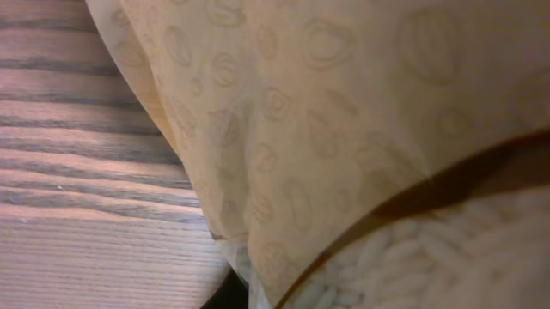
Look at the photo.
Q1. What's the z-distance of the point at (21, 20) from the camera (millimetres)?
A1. 78 mm

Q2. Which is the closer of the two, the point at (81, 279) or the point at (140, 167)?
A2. The point at (140, 167)

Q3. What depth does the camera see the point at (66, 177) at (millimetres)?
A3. 102 mm

